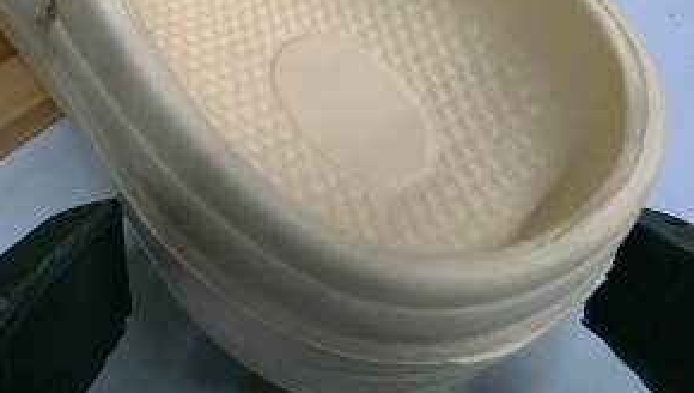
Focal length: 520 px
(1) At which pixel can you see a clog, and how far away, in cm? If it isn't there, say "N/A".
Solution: (343, 140), 10.6 cm
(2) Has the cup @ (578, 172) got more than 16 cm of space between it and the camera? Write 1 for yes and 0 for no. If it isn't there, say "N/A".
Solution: N/A
